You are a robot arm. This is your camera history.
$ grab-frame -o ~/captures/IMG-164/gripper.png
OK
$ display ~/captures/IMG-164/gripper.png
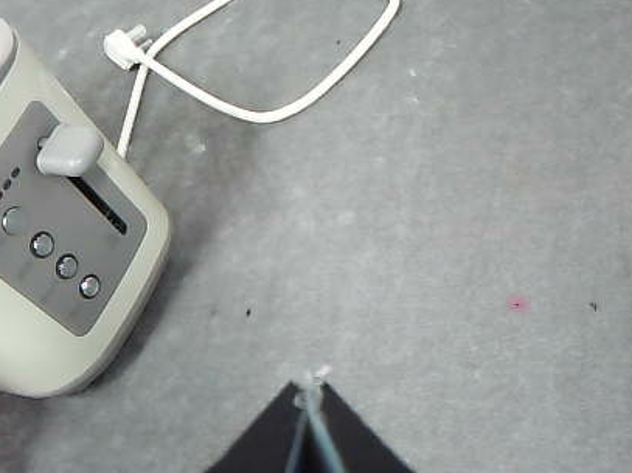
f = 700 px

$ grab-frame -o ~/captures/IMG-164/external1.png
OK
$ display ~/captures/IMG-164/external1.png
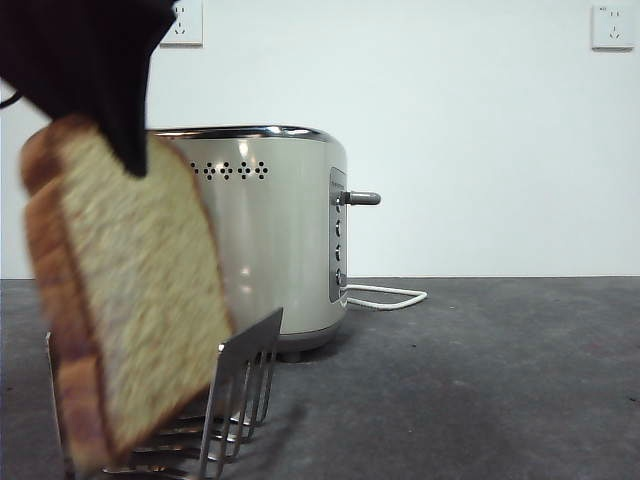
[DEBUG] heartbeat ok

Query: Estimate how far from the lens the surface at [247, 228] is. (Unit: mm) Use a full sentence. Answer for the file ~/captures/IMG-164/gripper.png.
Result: Looking through the camera, the surface at [247, 228] is about 466 mm away.
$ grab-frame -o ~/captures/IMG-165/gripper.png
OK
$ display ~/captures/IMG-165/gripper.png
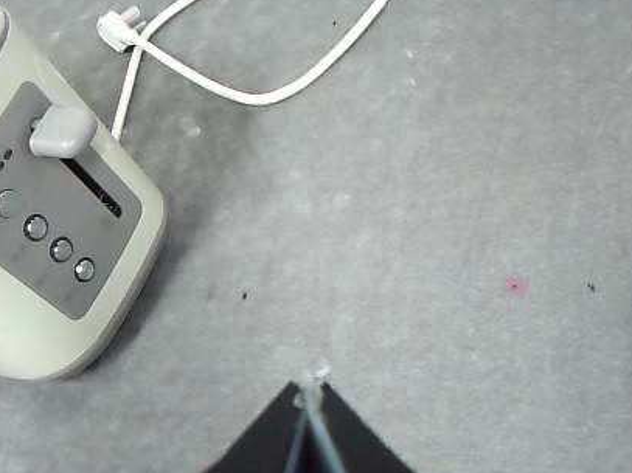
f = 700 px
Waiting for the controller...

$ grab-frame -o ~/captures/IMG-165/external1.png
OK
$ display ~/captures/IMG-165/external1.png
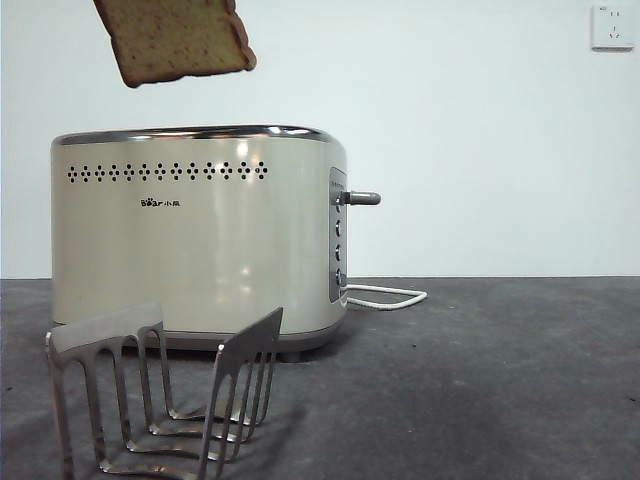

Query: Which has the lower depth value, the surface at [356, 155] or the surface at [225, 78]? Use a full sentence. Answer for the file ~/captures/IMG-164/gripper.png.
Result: For the surface at [356, 155] versus the surface at [225, 78], closer to the camera is the surface at [356, 155].
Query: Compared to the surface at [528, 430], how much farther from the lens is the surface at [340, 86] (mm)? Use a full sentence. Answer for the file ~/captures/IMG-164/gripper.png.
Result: The surface at [340, 86] sits deeper in the scene than the surface at [528, 430], by 189 mm.
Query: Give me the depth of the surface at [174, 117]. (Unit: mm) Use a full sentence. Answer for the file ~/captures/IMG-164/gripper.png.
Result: Relative to the camera, the surface at [174, 117] sits at a depth of 564 mm.
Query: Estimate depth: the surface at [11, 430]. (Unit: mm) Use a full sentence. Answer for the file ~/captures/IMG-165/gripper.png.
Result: The camera is separated from the surface at [11, 430] by 427 mm.
